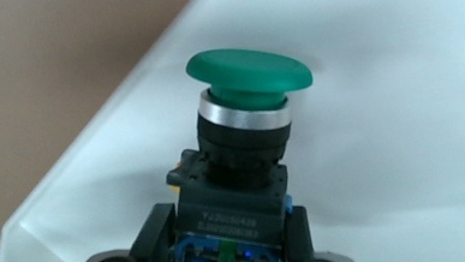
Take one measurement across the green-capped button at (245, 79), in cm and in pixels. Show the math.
True size ≈ 4.2 cm
Endpoints: (188, 75), (311, 85)
Size in pixels = √((311 − 188)² + (85 − 75)²) = 123 px
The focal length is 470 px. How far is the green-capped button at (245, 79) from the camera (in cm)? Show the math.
Depth = focal length × true size ÷ size in pixels = 470 × 4.2 ÷ 123 = 16.0 cm
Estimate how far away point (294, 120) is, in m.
0.223
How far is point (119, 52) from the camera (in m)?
0.245
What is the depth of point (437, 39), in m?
0.199
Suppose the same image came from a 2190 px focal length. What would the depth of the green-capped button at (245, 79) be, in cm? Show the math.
Depth = focal length × true size ÷ size in pixels = 2190 × 4.2 ÷ 123 = 74.8 cm
